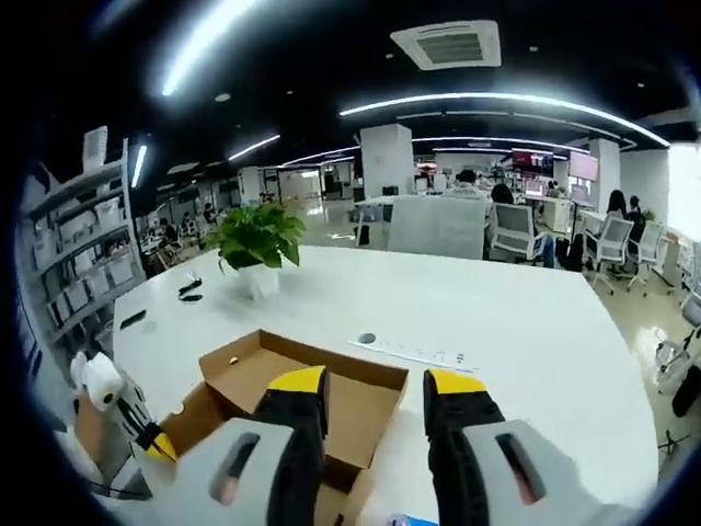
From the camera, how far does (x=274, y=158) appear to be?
4.682 metres

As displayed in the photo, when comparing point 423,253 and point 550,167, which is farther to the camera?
point 550,167

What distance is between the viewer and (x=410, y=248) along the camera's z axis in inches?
42.80

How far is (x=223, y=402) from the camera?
268mm

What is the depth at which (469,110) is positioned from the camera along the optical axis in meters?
3.586

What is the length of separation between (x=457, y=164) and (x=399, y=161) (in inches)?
55.91

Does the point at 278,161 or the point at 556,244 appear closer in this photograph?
the point at 556,244

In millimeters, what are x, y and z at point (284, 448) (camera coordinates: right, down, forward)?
(-24, 51, 47)

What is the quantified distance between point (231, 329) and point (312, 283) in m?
0.349

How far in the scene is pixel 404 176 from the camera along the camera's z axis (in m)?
5.432

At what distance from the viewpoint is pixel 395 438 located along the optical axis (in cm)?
27.6

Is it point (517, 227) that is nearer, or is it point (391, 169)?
point (517, 227)

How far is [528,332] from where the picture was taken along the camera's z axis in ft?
1.473

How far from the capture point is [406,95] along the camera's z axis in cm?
291.3

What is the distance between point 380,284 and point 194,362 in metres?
0.629

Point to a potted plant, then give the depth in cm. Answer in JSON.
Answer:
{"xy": [257, 247], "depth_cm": 65.7}

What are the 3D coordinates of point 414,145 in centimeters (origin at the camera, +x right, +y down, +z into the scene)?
(117.3, -315.1, 529.5)

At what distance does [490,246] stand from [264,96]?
3680 millimetres
